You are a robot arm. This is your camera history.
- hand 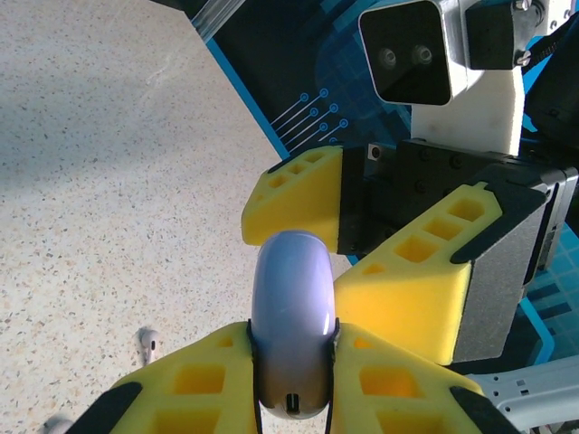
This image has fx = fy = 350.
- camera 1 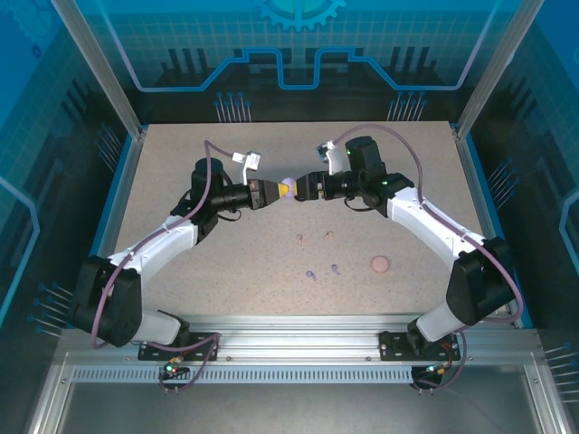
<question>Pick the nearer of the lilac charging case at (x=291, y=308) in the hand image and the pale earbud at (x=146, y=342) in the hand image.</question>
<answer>The lilac charging case.</answer>
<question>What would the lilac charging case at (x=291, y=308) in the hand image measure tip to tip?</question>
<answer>Roughly 4.3 cm.</answer>
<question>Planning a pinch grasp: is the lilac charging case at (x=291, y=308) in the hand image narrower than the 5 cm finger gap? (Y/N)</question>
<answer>Y.</answer>
